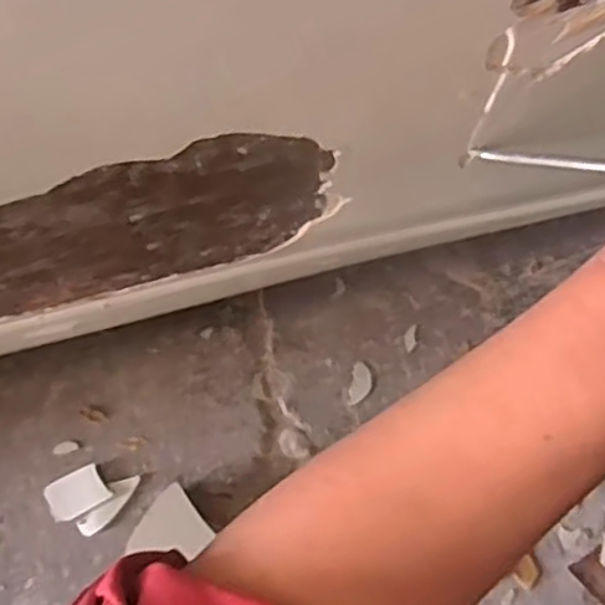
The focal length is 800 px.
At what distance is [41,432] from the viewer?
71.0 centimetres

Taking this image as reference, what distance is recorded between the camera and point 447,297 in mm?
753

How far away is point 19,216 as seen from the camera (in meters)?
0.311

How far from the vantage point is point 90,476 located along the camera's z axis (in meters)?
0.689

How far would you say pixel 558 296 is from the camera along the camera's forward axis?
0.901 feet

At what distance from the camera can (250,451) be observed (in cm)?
69.7

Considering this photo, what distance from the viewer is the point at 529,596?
25.98 inches

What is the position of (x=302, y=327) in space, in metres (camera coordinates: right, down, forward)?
(0.000, 0.021, 0.747)

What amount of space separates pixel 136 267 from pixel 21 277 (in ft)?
0.173

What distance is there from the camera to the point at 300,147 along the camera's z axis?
0.318m

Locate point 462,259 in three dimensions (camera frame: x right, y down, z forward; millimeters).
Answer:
(151, -43, 755)

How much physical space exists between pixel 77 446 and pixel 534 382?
20.80 inches

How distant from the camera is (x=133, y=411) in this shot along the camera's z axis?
0.716 meters

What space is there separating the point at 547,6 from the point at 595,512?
1.781ft

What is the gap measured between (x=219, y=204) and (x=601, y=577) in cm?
50.1

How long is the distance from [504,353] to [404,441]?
45 millimetres

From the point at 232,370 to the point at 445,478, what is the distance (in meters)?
0.480

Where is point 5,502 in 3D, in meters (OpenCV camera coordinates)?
(-0.254, 0.168, 0.695)
